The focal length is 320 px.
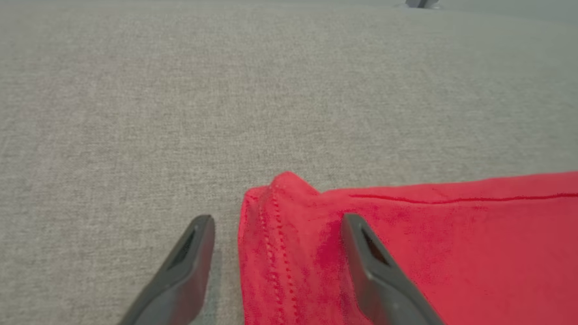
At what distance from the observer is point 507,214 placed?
0.14m

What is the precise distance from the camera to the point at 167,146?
15.1 centimetres

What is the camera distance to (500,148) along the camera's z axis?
0.17 m

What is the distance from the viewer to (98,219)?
0.405 ft

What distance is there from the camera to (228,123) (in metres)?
0.17

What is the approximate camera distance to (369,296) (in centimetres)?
7.7

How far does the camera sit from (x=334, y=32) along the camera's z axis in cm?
24.4

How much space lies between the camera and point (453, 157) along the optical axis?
165 millimetres

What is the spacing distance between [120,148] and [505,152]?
197 mm

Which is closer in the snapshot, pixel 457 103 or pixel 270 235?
pixel 270 235

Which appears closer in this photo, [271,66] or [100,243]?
[100,243]

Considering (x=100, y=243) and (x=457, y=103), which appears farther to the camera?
(x=457, y=103)

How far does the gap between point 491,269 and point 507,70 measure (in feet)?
0.57

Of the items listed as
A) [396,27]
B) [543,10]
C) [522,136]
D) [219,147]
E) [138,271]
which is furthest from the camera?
[543,10]

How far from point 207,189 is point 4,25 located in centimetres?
20.9

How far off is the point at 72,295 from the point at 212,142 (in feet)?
0.28

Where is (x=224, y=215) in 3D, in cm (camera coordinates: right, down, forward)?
(-2.6, 2.2, 12.9)

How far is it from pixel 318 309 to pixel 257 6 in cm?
23.9

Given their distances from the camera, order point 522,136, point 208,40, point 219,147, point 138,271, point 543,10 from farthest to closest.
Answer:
1. point 543,10
2. point 208,40
3. point 522,136
4. point 219,147
5. point 138,271

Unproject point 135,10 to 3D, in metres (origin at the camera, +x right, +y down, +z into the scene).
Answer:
(-0.114, -0.112, 0.245)

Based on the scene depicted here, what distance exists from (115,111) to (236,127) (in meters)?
0.06

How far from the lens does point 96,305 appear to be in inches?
4.03

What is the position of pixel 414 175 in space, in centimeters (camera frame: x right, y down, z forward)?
(6.1, 0.6, 15.4)
